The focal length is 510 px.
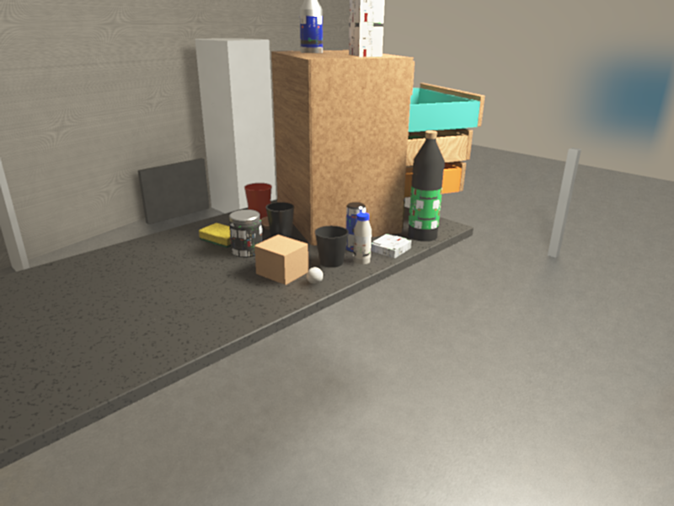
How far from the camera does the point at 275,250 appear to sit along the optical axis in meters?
1.230

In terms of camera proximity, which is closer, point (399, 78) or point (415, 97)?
point (399, 78)

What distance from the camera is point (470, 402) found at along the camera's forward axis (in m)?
1.958

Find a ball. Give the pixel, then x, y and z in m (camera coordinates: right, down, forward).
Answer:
(314, 276), at (-0.054, 0.056, 1.221)

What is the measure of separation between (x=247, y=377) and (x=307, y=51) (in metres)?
1.284

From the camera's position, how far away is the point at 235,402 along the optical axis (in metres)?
1.947

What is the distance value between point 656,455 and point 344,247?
1.342 m

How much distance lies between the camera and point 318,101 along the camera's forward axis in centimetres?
129.9

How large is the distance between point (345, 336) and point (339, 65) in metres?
1.384

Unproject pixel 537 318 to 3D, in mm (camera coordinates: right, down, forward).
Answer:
(994, 324, 2522)

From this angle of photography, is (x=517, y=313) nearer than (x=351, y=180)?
No

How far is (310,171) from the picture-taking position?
137.1 centimetres

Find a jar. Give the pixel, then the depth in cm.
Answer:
(244, 232), 134.5 cm

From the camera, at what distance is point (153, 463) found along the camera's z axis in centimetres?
167.7

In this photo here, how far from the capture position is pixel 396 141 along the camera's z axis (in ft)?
4.672

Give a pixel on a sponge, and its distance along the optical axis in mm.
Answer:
[216,234], 1449 mm

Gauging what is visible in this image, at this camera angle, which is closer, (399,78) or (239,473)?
(399,78)

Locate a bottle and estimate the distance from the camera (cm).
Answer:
(426, 191), 142.7 cm

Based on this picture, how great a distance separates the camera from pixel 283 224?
1.427 metres

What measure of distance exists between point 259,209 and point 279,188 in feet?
0.535

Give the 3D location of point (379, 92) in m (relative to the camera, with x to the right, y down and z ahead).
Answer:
(0.113, -0.427, 1.349)
